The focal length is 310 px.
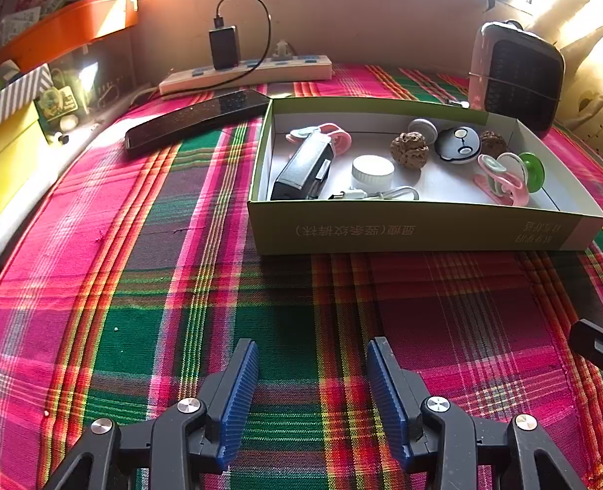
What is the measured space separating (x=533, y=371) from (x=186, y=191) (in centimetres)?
24.3

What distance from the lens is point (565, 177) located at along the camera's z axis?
17.4 cm

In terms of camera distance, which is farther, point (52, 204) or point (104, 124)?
point (104, 124)

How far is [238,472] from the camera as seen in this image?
0.291ft

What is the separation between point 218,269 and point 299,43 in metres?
0.503

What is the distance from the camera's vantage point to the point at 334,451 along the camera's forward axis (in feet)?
0.309

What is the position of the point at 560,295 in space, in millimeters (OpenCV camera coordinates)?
(157, 27, 134)

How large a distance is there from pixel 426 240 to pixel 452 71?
0.536 m

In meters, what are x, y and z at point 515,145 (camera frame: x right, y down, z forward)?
(0.211, -0.104, 0.238)

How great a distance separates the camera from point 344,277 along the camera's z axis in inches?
5.92

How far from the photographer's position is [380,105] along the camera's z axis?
23.6 cm

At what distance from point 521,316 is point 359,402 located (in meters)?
0.099

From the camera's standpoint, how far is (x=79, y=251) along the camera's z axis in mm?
174

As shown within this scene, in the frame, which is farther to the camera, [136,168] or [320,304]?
[136,168]

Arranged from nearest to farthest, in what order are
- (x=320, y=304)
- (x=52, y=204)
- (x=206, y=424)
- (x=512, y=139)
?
1. (x=206, y=424)
2. (x=320, y=304)
3. (x=52, y=204)
4. (x=512, y=139)

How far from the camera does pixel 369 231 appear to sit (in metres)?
0.146

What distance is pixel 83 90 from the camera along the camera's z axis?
0.356 meters

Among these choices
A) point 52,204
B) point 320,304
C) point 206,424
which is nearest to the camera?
point 206,424

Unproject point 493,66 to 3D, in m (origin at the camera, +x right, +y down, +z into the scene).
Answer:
(0.201, -0.198, 0.238)

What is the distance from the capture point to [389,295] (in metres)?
0.142

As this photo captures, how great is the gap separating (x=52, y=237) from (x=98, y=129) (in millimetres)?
266

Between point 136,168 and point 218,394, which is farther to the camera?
point 136,168

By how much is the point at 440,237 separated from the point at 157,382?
15.6cm
